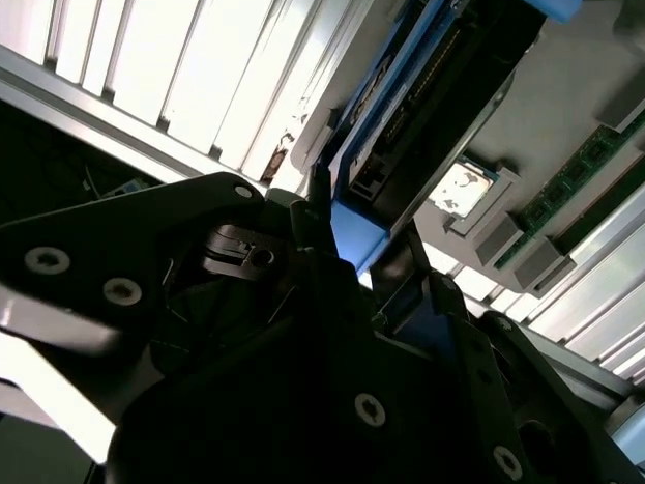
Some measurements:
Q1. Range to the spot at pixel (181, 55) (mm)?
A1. 256 mm

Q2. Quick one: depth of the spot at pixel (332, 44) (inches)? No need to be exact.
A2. 10 in

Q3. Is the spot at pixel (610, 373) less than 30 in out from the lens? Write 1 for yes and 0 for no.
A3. 1

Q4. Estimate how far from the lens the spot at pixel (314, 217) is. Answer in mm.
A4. 117 mm

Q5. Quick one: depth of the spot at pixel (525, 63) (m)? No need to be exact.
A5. 0.24 m

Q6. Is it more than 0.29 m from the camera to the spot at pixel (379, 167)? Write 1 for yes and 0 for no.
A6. 0

